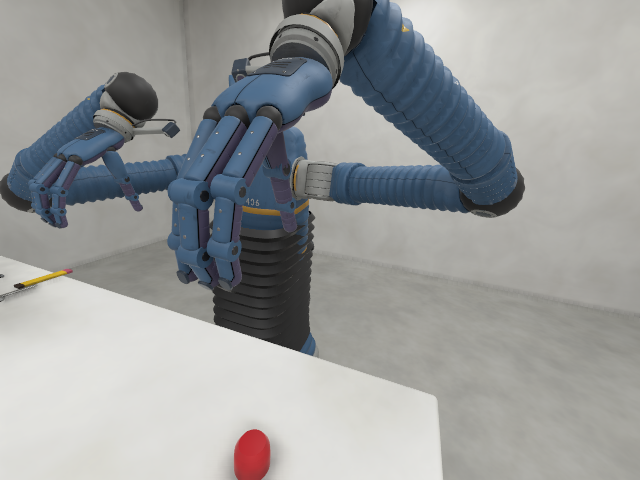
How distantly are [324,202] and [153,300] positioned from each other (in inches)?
74.38

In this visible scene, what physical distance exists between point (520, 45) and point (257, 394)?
3037 mm

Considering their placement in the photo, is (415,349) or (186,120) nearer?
(415,349)

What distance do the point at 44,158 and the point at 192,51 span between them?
337.1 cm

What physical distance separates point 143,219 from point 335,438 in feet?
11.026

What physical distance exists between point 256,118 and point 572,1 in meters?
3.157

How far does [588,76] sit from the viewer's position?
208.9 cm

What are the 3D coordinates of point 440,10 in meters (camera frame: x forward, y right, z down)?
(2.287, 1.017, -1.937)

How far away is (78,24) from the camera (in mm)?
2203

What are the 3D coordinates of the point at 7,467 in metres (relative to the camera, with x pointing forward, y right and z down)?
(0.315, -0.363, 0.264)

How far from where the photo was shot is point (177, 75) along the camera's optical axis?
10.245 ft

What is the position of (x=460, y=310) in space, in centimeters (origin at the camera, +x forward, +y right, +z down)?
(226.0, 117.2, 58.8)

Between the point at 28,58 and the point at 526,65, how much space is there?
3797 millimetres

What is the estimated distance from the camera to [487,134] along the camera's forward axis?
38.6 cm

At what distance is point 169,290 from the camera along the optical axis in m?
2.210

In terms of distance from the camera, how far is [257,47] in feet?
9.457

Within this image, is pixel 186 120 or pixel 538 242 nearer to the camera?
pixel 538 242

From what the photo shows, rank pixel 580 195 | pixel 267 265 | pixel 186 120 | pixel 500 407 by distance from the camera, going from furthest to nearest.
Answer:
pixel 186 120 > pixel 580 195 > pixel 500 407 > pixel 267 265

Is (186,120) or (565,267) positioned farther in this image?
(186,120)

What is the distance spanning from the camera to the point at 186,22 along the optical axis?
3.078m

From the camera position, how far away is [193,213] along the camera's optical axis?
149 millimetres

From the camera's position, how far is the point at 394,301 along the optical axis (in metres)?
2.319

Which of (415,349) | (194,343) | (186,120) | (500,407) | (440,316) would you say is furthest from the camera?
(186,120)
